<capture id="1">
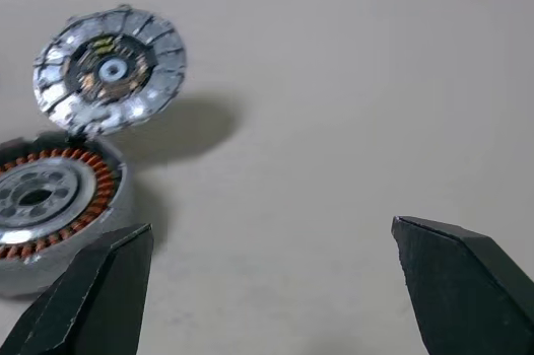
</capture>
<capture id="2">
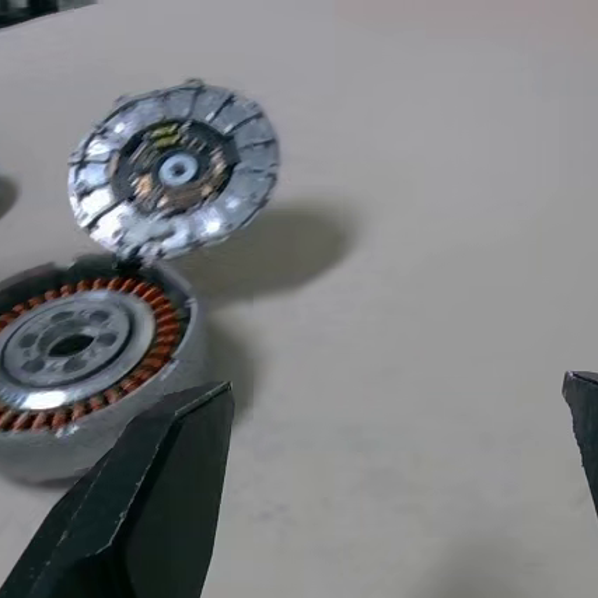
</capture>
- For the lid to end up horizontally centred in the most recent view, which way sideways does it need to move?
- Right
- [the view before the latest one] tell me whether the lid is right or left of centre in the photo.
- Left
